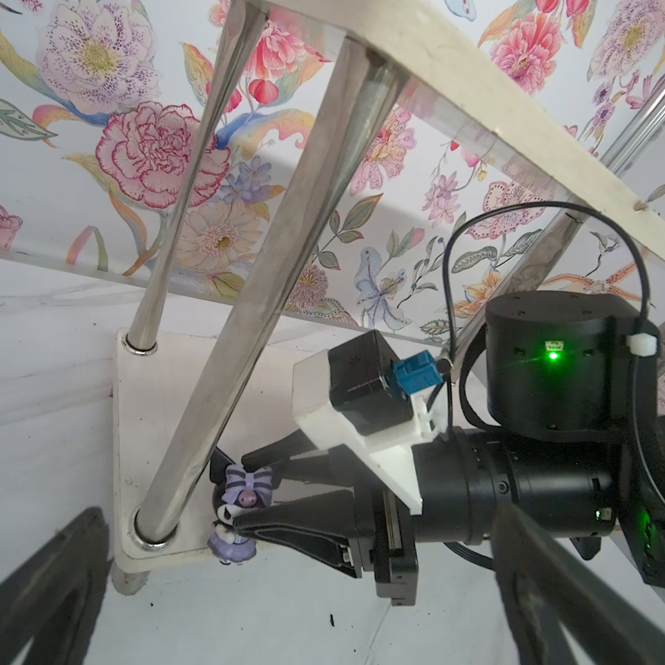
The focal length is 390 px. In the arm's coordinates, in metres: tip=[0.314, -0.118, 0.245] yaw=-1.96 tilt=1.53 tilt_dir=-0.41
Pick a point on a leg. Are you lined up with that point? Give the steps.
Leg: pixel (265, 288)
Going straight down, the gripper lands: below the image
Gap right in the image ≈ -0.020 m
Gap up in the image ≈ 0.086 m
Image right, in the arm's axes = (cos(yaw), sin(yaw)) = (cos(-1.96), sin(-1.96)) = (-0.379, -0.925)
Image up, in the arm's axes = (-sin(yaw), cos(yaw)) = (0.925, -0.379)
Move = gap right * image right + gap up * image up = -0.020 * (-0.379, -0.925) + 0.086 * (0.925, -0.379) = (0.087, -0.014) m
Target = tip + move = (0.314, -0.118) + (0.087, -0.014) = (0.401, -0.132) m
Distance to move = sqrt(0.087^2 + (-0.014)^2) = 0.088 m
Lined up (within 0.02 m)? 0.088 >= 0.02, so no
